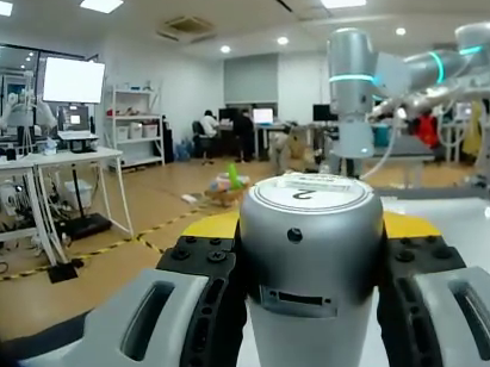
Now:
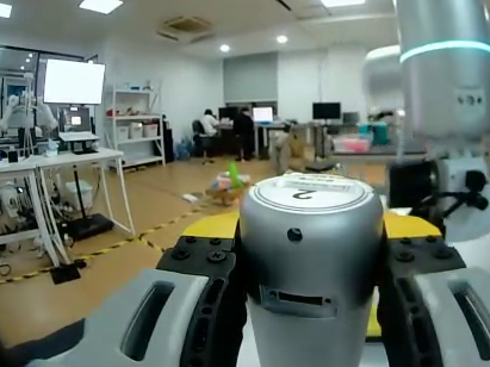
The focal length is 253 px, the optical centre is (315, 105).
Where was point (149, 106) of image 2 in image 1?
[149, 106]
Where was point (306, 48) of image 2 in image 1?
[308, 49]
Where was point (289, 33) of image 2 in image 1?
[290, 35]
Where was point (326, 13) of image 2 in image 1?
[326, 15]
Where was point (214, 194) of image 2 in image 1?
[213, 195]
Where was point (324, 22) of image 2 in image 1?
[326, 23]
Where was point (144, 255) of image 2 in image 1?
[143, 255]
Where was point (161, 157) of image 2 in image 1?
[161, 158]
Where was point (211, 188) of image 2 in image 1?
[210, 189]
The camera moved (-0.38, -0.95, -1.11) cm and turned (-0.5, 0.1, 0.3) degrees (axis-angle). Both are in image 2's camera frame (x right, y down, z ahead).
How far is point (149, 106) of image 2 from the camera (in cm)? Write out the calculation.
Same point in image 1: (149, 106)
Lens distortion: too large to triangulate
Depth by eye: about 444.0 cm
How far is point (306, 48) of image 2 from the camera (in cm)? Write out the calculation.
Same point in image 1: (308, 49)
Lens distortion: small
With the camera's turn undone = (308, 49) rotated by (0.5, -0.1, -0.3) degrees = (307, 47)
Disparity in x = 307 - 306 = 1 px, too small to triangulate
Depth by eye: about 559.9 cm
